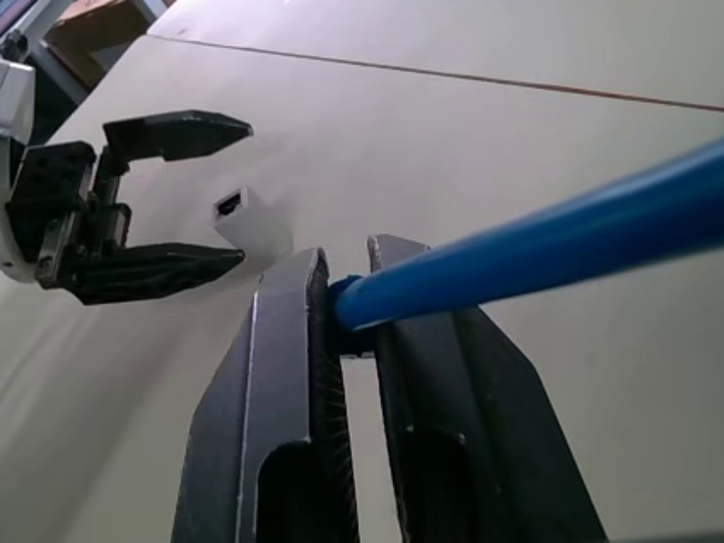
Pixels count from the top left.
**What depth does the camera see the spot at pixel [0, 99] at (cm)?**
25.1

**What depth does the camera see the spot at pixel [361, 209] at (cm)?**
30.9

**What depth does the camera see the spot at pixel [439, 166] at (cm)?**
29.7

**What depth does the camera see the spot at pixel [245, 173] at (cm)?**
38.8

